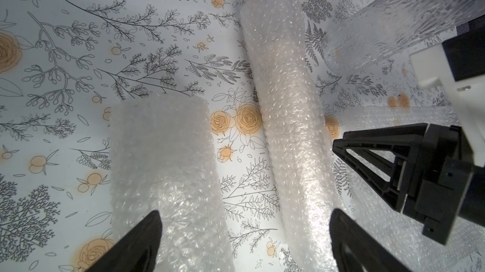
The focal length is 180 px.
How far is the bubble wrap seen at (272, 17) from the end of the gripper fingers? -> 199 millimetres
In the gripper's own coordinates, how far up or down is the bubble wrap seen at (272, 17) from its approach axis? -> 86 millimetres up
